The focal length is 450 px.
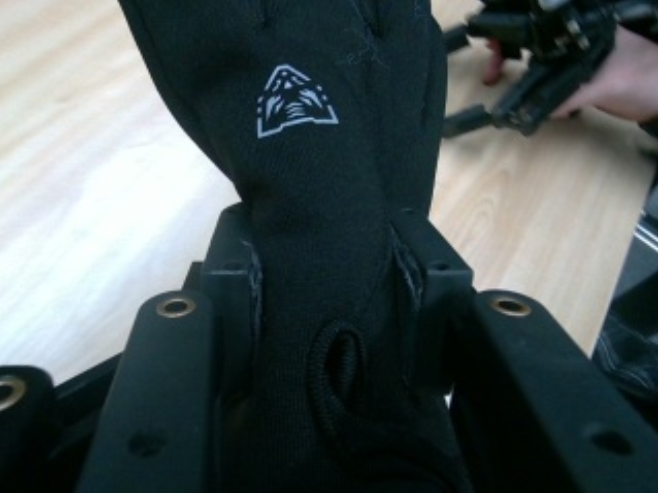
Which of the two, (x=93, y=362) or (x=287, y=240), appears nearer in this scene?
(x=287, y=240)

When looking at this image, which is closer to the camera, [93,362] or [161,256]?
[93,362]

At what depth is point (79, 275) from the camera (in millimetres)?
264

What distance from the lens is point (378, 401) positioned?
8.9 cm

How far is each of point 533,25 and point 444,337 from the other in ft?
1.135

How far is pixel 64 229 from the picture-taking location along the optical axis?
0.272m

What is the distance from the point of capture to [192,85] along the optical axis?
0.113 m

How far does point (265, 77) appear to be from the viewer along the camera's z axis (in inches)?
4.22

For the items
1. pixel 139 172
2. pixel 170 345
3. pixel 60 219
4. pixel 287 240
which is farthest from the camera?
pixel 139 172

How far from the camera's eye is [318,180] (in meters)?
0.097

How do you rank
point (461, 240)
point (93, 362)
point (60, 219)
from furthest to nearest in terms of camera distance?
point (461, 240), point (60, 219), point (93, 362)

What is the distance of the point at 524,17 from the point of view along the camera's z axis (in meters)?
0.356

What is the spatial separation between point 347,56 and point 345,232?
0.168ft

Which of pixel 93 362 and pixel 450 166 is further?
pixel 450 166

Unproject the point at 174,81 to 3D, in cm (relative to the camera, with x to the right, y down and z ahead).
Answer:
(-4.1, -4.3, 11.4)

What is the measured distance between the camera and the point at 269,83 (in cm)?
10.6

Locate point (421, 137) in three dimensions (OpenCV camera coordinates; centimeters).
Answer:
(2.6, -3.1, 12.8)

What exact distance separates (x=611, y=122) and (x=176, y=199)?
41.6cm

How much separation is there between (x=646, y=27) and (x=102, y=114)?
0.412 metres

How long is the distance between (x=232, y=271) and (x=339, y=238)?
0.94 inches

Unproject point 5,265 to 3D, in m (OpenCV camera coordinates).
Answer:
(-0.197, 0.011, 0.254)

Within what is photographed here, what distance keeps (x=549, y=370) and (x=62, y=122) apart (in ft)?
1.110

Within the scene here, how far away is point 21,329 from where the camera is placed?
0.244 metres
